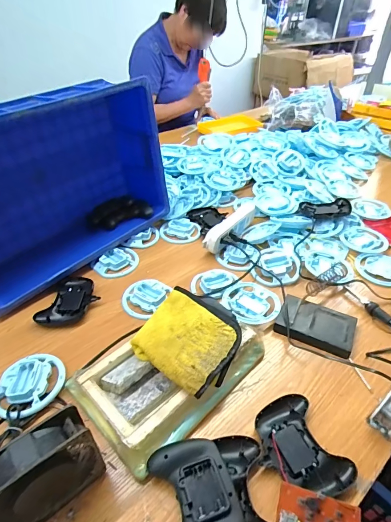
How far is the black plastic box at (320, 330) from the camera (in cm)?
59.0
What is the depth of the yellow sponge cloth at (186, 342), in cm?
51.9
